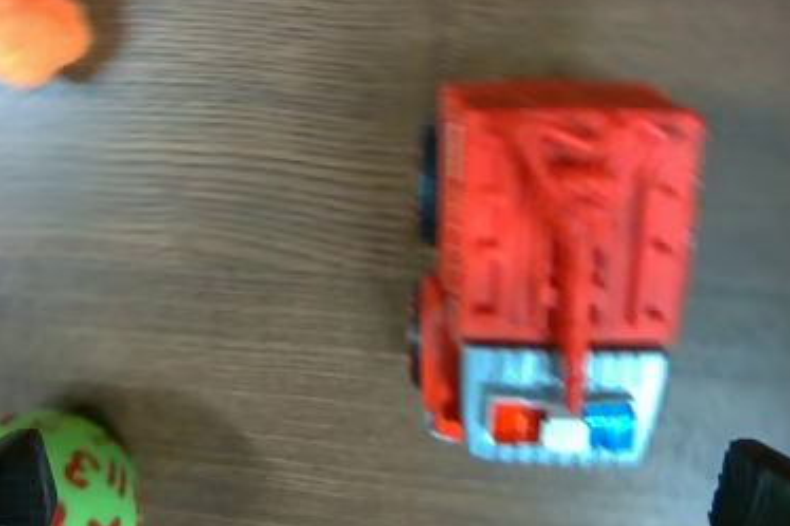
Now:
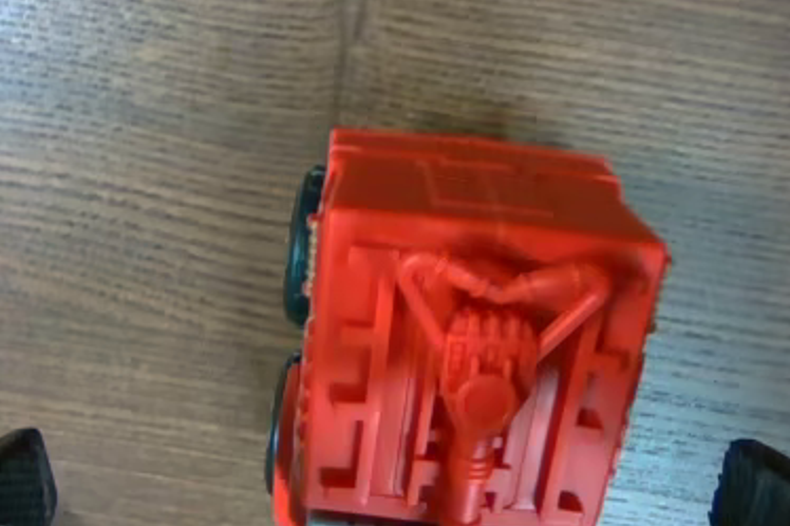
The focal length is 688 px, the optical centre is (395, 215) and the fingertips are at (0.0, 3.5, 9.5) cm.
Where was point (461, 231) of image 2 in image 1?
[554, 116]
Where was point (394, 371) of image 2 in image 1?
[518, 222]
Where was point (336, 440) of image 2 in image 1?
[481, 279]
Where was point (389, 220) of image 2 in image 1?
[505, 114]
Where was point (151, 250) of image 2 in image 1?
[300, 206]
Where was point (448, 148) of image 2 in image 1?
[533, 85]
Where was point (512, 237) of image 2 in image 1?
[590, 117]
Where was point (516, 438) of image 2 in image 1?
[609, 264]
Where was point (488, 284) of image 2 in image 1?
[579, 147]
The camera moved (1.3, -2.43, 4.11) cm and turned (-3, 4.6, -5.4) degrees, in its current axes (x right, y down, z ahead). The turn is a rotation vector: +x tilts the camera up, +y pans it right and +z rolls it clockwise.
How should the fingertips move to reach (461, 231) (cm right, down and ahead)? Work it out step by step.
In image 1: (554, 116)
Lens distortion: small
Corrected for the turn = (554, 116) rotated by (3, -4.6, 5.4) degrees = (508, 94)
Disparity in y = 94 - 231 = -137 px
Pixels from centre = 94 - 215 = -121 px
Depth = (focal length * move down - pixels from centre * move ahead) / disparity = (688 * (-2.43) - (-121) * 4.11) / (-137) = (-1671.84 - (-497.31)) / (-137) = -1174.53 / (-137) = 8.6 cm
Right of the camera = (x - centre x) * depth / focal length = (461 - 395) * 8.6 / 688 = 0.8 cm
Down from the camera = (y - centre y) * depth / focal length = (231 - 215) * 8.6 / 688 = 0.2 cm
Offset = (right, down, depth) - fingertips = (0.8, 0.2, 8.6) - (0.0, 3.5, 9.5) = (0.8, -3.3, -0.9) cm
Between the fingers? no
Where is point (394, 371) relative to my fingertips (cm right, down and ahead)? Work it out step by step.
In image 1: (518, 222)
Lens distortion: small
Corrected for the turn = (518, 222) rotated by (3, -4.6, 5.4) degrees = (462, 195)
Disparity in y = 195 - 371 = -176 px
Pixels from centre = 195 - 215 = -20 px
Depth = (focal length * move down - pixels from centre * move ahead) / disparity = (688 * (-2.43) - (-20) * 4.11) / (-176) = (-1671.84 - (-82.2)) / (-176) = -1589.64 / (-176) = 9.0 cm
Right of the camera = (x - centre x) * depth / focal length = (394 - 395) * 9.0 / 688 = 0.0 cm
Down from the camera = (y - centre y) * depth / focal length = (371 - 215) * 9.0 / 688 = 2.0 cm
Offset = (right, down, depth) - fingertips = (0.0, 2.0, 9.0) - (0.0, 3.5, 9.5) = (0.0, -1.5, -0.5) cm
Between the fingers? maybe
